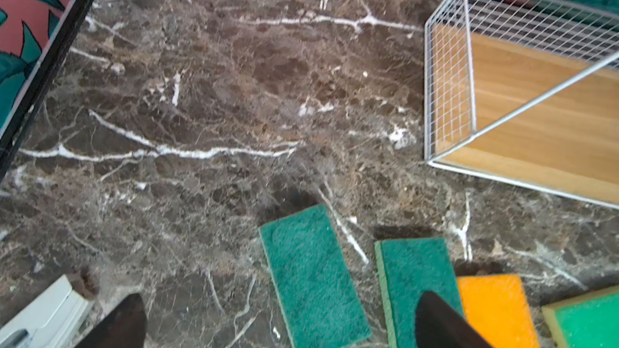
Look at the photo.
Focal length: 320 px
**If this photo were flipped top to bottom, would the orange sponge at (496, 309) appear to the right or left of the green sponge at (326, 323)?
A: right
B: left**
A

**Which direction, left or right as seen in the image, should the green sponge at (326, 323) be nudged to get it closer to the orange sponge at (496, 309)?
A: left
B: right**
B

